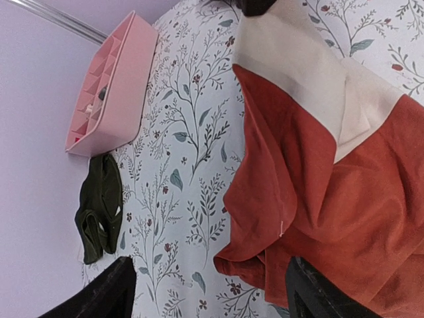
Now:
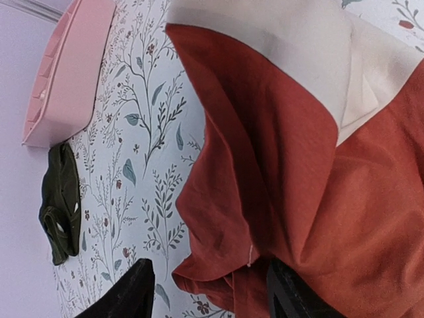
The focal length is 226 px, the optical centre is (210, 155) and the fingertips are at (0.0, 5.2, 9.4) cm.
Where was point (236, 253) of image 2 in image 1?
[269, 232]
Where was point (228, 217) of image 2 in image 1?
[263, 206]
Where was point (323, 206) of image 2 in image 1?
[330, 193]
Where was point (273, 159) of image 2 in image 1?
[296, 163]
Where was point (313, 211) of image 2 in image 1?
[323, 192]
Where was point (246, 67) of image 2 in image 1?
[277, 102]
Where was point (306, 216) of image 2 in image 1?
[319, 196]
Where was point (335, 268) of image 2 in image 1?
[339, 238]
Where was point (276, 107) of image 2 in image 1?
[298, 130]
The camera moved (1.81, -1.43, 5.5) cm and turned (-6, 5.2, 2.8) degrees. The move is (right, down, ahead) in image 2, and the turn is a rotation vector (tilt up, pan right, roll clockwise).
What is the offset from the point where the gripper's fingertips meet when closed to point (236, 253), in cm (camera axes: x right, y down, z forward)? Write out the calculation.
In image 1: (269, 232)
Lens distortion: small
Without the rotation = (269, 232) rotated by (6, -5.2, -2.8) degrees = (249, 203)
Shift in y = 203 - 253 = -50 px
Pixels from centre = 203 - 155 = 48 px
Depth = (focal length * move down - pixels from centre * move ahead) / shift = (226 * (-1.43) - 48 * 5.5) / (-50) = (-323.18 - 264) / (-50) = -587.18 / (-50) = 11.7 cm
Right of the camera ≈ 1.5 cm
Down from the camera ≈ 5.4 cm
From the fingertips = (right, down, depth) - fingertips = (1.5, 5.4, 11.7) - (0.0, 5.2, 9.4) = (1.5, 0.2, 2.3) cm
Between the fingers? no
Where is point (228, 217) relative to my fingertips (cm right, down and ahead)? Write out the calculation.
In image 1: (263, 206)
Lens distortion: small
Without the rotation = (263, 206) rotated by (6, -5.2, -2.8) degrees = (243, 179)
Shift in y = 179 - 217 = -38 px
Pixels from centre = 179 - 155 = 24 px
Depth = (focal length * move down - pixels from centre * move ahead) / shift = (226 * (-1.43) - 24 * 5.5) / (-38) = (-323.18 - 132) / (-38) = -455.18 / (-38) = 12.0 cm
Right of the camera = (x - centre x) * depth / focal length = (228 - 210) * 12.0 / 226 = 1.0 cm
Down from the camera = (y - centre y) * depth / focal length = (217 - 155) * 12.0 / 226 = 3.3 cm
From the fingertips = (right, down, depth) - fingertips = (1.0, 3.3, 12.0) - (0.0, 5.2, 9.4) = (1.0, -1.9, 2.6) cm
Between the fingers? no
